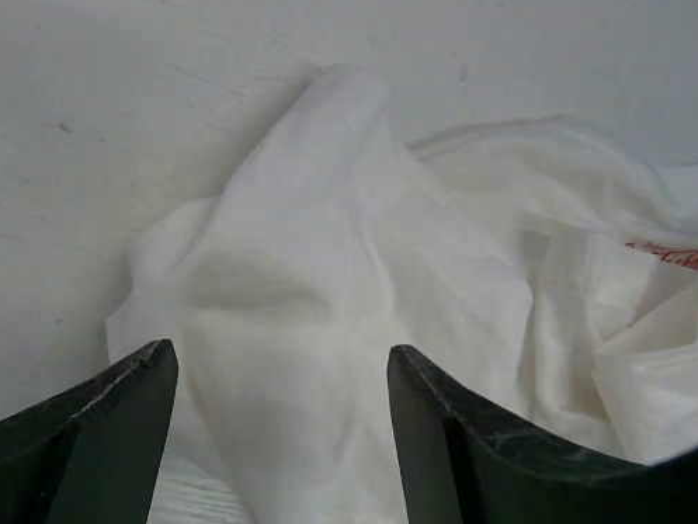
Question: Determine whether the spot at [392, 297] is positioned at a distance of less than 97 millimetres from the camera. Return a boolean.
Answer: false

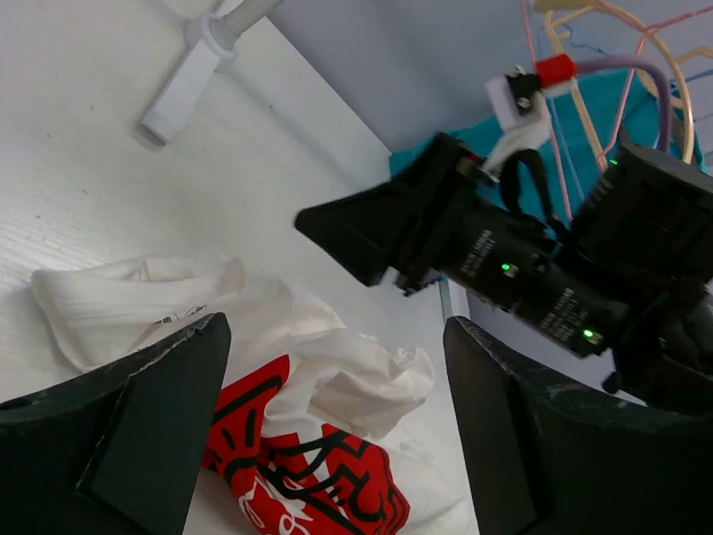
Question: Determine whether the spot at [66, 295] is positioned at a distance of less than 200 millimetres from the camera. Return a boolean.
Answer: false

